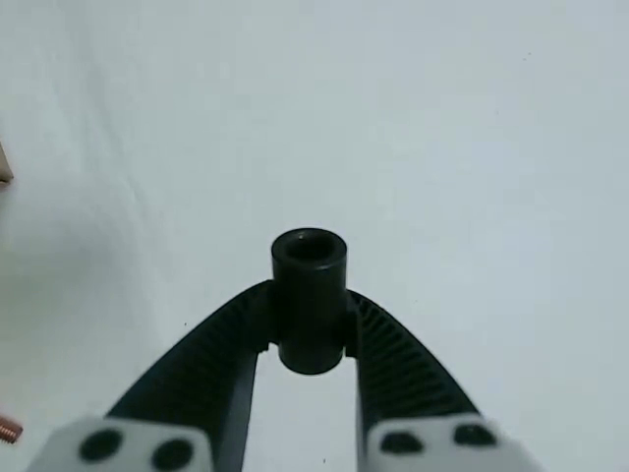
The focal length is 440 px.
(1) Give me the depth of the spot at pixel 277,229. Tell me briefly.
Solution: Maybe 10.4 in.
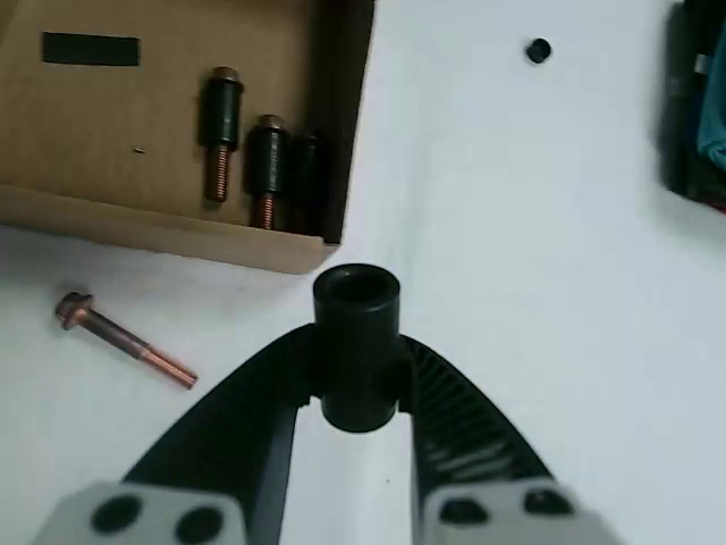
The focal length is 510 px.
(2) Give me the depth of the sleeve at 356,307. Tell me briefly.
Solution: Maybe 4.5 in.
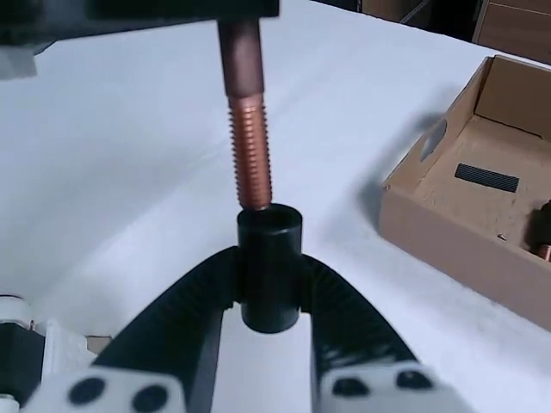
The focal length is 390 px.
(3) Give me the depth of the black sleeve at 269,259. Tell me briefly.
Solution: Maybe 5.0 in.
